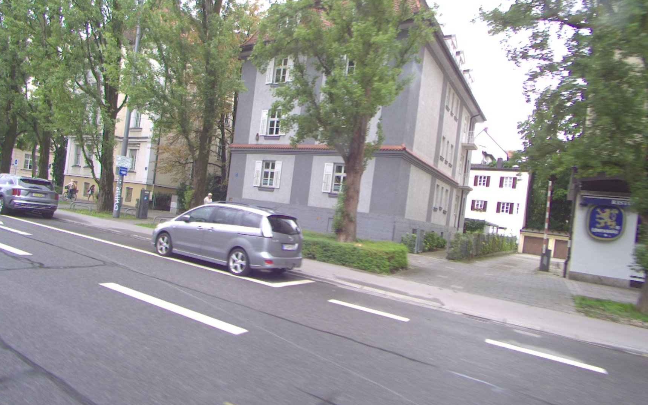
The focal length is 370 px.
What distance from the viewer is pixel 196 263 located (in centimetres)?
967

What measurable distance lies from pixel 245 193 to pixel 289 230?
55.5 feet

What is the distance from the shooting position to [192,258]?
10298 millimetres

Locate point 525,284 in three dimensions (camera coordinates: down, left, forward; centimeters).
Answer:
(260, -663, 1226)

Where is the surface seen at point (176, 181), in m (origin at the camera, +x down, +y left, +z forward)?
(-1.57, 11.65, 29.34)

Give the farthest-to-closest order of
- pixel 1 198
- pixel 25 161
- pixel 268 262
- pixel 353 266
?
1. pixel 25 161
2. pixel 1 198
3. pixel 353 266
4. pixel 268 262

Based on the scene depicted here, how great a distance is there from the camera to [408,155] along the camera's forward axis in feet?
66.7

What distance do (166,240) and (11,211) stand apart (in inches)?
417

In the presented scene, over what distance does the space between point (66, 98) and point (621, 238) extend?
28.9m

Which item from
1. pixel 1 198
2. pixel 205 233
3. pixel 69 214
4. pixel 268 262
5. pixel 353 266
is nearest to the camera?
pixel 268 262

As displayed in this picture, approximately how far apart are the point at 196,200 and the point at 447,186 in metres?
18.7

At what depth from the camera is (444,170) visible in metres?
27.1

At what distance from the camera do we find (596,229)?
1517 cm

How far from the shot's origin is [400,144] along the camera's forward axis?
65.8ft

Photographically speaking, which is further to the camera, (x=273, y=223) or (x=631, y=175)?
(x=631, y=175)

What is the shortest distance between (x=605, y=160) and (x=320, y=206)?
49.7ft

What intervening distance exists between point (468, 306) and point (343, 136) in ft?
24.7

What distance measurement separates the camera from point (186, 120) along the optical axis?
1752 centimetres

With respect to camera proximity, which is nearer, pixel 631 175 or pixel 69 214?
pixel 631 175

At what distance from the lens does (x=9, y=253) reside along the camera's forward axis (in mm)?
7473

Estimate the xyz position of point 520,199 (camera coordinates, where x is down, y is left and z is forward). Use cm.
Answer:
(-36, -2498, 4769)

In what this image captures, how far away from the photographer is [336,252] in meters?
12.3

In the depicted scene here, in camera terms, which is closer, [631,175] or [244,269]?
[244,269]
